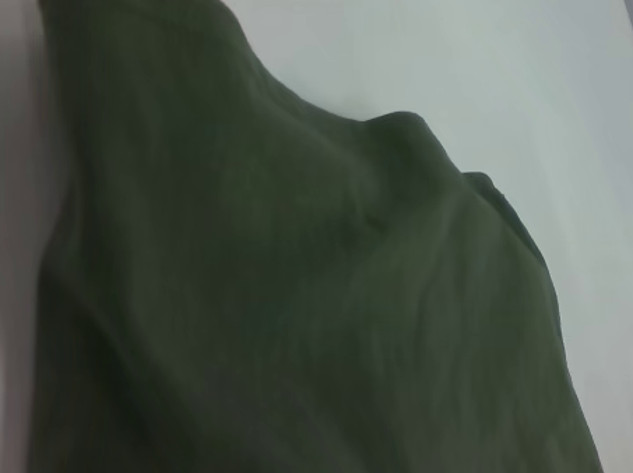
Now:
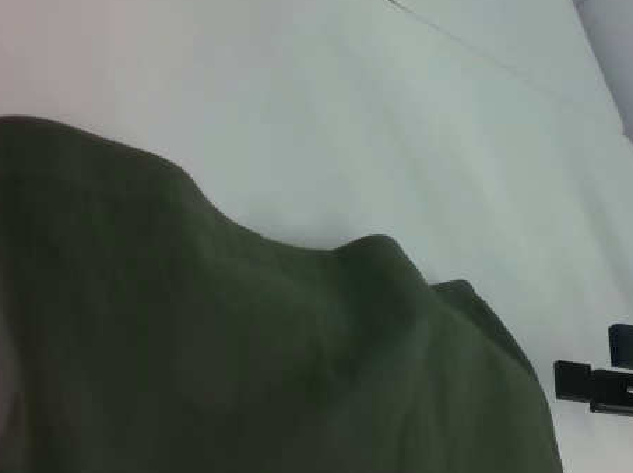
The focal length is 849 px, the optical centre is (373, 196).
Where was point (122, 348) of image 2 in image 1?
[171, 167]
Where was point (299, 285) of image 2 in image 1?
[334, 143]
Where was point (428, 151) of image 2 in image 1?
[454, 50]
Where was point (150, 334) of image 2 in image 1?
[197, 158]
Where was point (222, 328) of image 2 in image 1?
[263, 166]
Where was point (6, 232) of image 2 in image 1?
[64, 40]
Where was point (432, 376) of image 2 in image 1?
[453, 247]
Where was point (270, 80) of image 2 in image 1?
out of view
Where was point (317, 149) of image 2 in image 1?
[350, 29]
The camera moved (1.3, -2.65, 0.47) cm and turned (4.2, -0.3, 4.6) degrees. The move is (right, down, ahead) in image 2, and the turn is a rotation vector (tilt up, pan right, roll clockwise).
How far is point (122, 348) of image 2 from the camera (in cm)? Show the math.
In image 1: (171, 167)
Lens distortion: small
With the camera's turn undone = (171, 167) rotated by (-4.2, 0.3, -4.6) degrees = (176, 245)
Disparity in y = 245 - 348 = -103 px
Pixels from centre = 245 - 196 = 49 px
Depth = (focal length · move down - pixels from centre · move ahead) / disparity = (849 · (-2.65) - 49 · 0.47) / (-103) = (-2249.85 - 23.03) / (-103) = -2272.88 / (-103) = 22.1 cm
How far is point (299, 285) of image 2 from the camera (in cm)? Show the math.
In image 1: (334, 143)
Lens distortion: small
With the camera's turn undone = (334, 143) rotated by (-4.2, 0.3, -4.6) degrees = (337, 208)
Disparity in y = 208 - 285 = -77 px
Pixels from centre = 208 - 196 = 12 px
Depth = (focal length · move down - pixels from centre · move ahead) / disparity = (849 · (-2.65) - 12 · 0.47) / (-77) = (-2249.85 - 5.64) / (-77) = -2255.49 / (-77) = 29.3 cm
